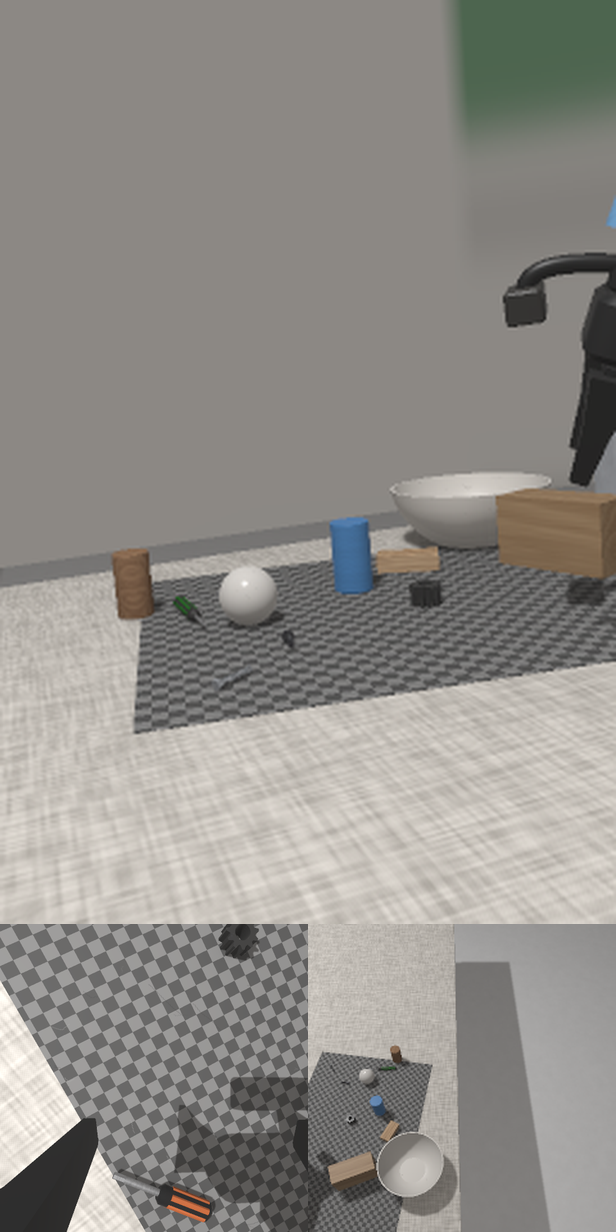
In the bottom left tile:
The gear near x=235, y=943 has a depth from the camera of twenty-two centimetres.
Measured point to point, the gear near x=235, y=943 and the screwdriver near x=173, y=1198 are twenty-two centimetres apart.
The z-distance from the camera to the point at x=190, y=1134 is twenty-five centimetres.
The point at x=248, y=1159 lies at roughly twenty-five centimetres from the camera.
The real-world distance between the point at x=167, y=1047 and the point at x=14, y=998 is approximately thirteen centimetres.
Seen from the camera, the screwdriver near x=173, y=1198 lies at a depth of twenty-three centimetres.
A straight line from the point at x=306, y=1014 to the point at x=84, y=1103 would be twenty-two centimetres long.
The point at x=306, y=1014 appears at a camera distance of twenty-five centimetres.
